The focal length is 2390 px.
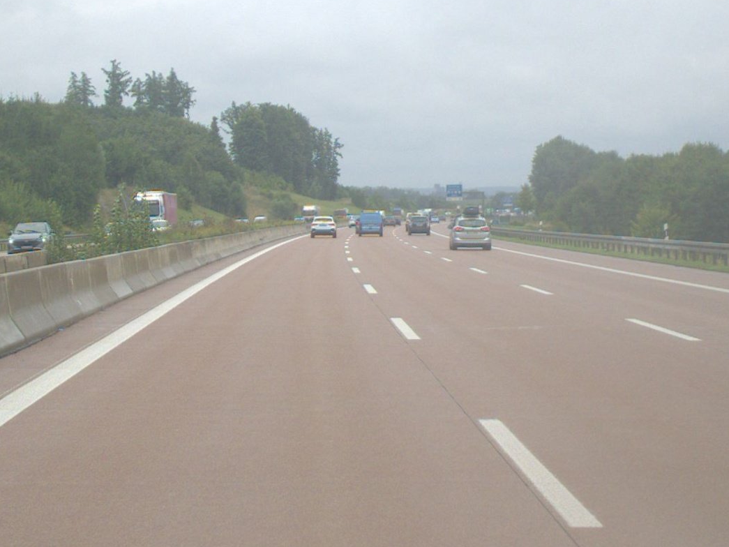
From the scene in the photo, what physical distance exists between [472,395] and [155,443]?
464 cm

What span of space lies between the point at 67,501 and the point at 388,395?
7504 millimetres

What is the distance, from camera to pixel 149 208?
57700mm

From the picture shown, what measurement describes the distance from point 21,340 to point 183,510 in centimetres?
1389

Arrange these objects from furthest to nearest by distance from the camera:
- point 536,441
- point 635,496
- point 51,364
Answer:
point 51,364 > point 536,441 > point 635,496

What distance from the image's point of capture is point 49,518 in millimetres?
11906

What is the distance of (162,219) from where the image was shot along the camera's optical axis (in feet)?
189

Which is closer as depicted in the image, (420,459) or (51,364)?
(420,459)

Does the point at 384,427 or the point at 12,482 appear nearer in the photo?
the point at 12,482

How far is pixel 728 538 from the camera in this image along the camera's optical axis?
11.4 m

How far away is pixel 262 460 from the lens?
14.6m

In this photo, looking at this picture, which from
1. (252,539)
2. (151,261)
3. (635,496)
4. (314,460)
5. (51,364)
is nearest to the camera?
(252,539)

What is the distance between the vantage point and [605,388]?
68.1ft

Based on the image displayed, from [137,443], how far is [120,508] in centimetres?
351

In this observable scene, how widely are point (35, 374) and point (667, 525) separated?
1153 cm

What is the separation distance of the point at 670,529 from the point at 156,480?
3300 mm

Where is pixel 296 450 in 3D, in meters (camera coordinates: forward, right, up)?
(15.27, -0.43, -1.12)

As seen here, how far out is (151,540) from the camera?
36.1ft

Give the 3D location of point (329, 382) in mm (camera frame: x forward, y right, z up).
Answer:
(21113, -310, -960)

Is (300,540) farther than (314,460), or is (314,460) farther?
(314,460)

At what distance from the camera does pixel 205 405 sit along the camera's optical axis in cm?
1866

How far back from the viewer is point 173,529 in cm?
1146

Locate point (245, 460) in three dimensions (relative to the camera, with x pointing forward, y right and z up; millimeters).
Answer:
(14622, -731, -1136)
